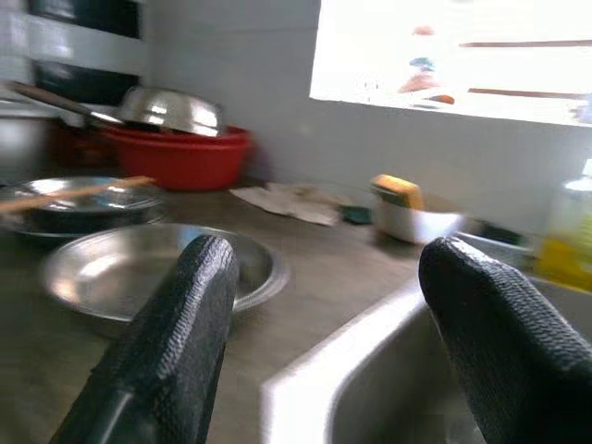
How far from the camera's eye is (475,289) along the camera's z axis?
0.248 feet

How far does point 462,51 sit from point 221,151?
593 mm

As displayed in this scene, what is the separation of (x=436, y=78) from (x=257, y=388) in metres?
0.84

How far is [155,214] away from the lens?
445mm

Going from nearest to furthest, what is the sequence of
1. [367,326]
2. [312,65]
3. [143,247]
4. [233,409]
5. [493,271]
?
[493,271], [233,409], [367,326], [143,247], [312,65]

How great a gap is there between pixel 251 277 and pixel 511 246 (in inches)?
13.40

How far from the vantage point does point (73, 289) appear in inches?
11.82

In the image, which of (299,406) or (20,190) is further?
(20,190)

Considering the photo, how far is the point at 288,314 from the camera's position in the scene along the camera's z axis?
1.076ft

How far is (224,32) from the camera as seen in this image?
2.865ft

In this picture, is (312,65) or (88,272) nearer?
(88,272)

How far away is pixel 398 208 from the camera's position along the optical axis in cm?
52.9

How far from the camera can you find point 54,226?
376 millimetres

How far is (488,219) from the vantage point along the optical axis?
56.9cm

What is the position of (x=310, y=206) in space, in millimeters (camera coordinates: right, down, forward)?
(23, -19, 668)

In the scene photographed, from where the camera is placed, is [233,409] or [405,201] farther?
[405,201]

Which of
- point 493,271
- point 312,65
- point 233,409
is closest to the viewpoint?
point 493,271

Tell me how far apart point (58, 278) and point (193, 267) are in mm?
273

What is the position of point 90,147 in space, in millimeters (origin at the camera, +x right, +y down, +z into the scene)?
(-449, -152, 810)

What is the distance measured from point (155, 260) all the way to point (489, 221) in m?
0.47

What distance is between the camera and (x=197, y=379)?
0.214 ft

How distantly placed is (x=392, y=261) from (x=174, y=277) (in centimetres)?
43.0

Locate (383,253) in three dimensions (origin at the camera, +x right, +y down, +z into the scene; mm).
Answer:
(114, 48, 499)
